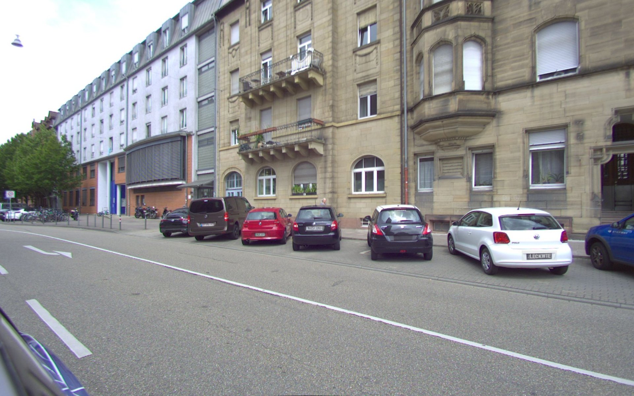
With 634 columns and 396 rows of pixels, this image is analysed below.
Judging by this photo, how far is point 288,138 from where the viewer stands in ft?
63.8

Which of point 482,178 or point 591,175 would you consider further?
point 482,178

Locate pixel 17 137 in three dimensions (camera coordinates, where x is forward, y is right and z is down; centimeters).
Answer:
(5786, -5175, -1022)

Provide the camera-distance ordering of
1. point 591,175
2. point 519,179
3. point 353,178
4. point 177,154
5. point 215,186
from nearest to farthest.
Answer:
point 591,175 → point 519,179 → point 353,178 → point 215,186 → point 177,154

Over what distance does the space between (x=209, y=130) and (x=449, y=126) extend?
63.4 feet

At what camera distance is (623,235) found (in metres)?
6.98

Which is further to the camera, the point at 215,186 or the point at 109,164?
the point at 109,164

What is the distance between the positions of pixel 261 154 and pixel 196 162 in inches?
410

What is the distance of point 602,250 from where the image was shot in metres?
7.63

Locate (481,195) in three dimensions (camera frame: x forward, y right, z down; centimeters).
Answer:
(1283, 661, -5)

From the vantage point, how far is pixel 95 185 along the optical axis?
44704 millimetres

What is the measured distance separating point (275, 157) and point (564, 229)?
1559 centimetres

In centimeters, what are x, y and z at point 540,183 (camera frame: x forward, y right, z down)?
(1183, 821, -45)

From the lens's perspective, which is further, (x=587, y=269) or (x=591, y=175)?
(x=591, y=175)

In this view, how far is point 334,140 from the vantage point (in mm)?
17427

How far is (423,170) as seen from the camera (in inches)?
583

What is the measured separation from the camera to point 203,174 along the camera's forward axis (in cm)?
2698

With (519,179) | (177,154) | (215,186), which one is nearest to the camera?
(519,179)

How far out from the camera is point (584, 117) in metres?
10.8

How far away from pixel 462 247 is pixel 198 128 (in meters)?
24.2

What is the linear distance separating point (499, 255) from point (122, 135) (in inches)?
1650

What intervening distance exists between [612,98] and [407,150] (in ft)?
22.7

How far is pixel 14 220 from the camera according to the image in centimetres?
3345
